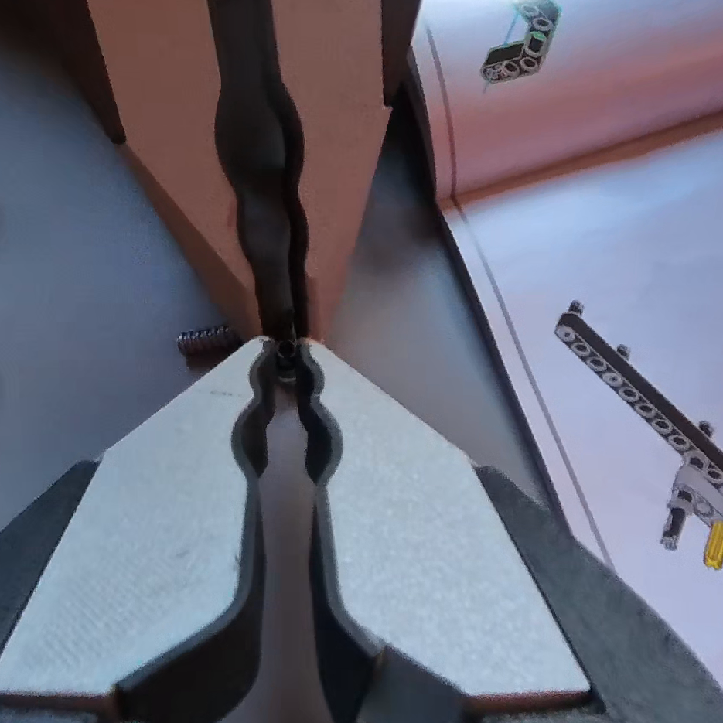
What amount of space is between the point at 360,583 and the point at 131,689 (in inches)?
1.13

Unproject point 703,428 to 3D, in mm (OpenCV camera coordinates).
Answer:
(80, 17, 158)

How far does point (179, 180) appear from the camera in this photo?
14.2cm

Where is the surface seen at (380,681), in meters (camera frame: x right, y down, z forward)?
(0.002, 0.035, 0.067)

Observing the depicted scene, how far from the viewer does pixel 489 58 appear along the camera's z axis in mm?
171

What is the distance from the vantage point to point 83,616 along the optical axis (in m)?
0.066

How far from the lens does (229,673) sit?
0.068m

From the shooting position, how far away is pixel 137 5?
0.131 m

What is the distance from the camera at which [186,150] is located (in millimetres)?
141

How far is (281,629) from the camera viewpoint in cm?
14.6

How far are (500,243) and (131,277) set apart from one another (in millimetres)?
110

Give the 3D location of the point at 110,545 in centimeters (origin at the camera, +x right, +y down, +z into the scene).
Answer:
(-3.3, 2.4, 7.6)

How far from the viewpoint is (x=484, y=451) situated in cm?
16.2

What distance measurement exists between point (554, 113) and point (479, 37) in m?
0.027

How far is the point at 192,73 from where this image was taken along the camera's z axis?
0.450 ft
